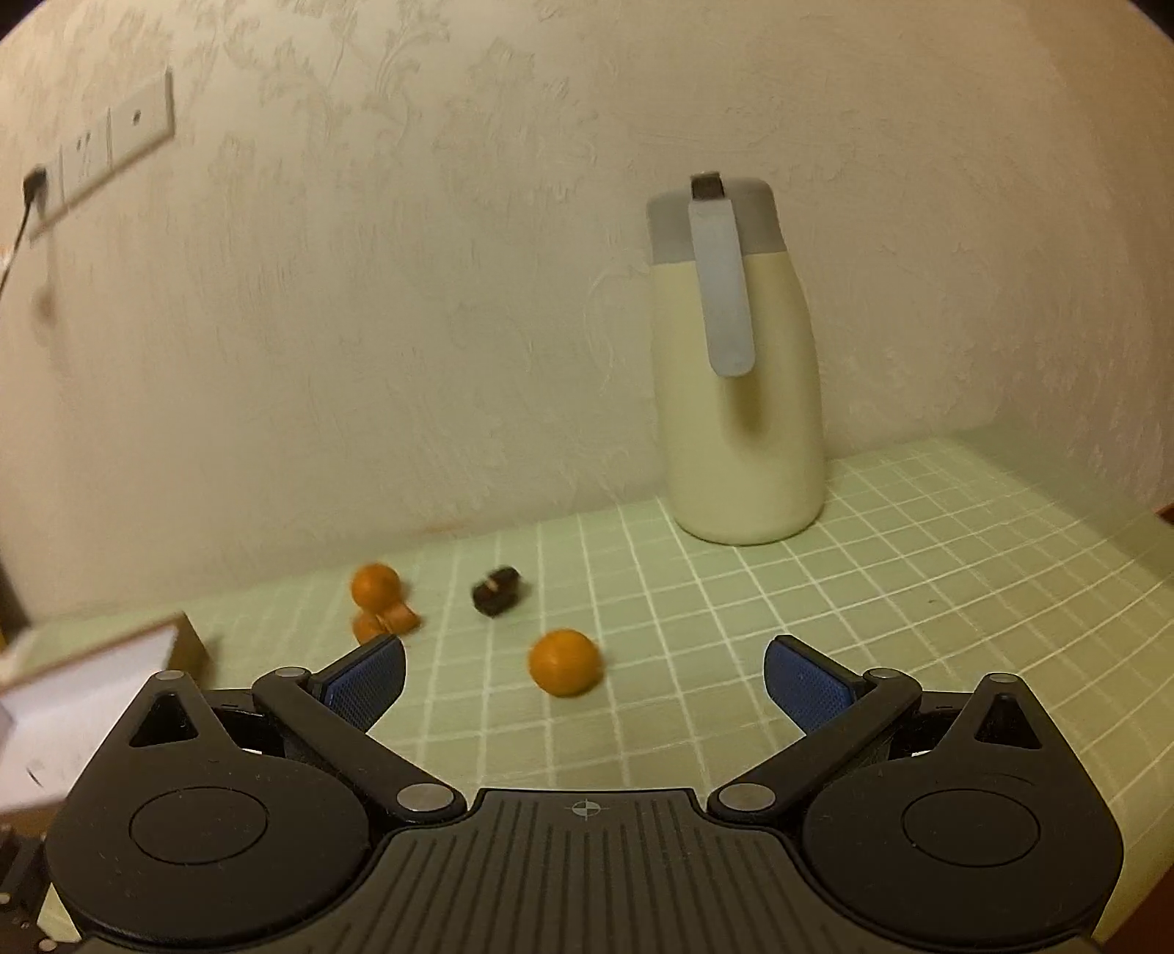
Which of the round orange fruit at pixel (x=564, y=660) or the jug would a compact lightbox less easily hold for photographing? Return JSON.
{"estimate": "the jug"}
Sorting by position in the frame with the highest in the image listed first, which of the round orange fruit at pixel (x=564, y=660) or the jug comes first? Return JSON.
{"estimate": "the jug"}
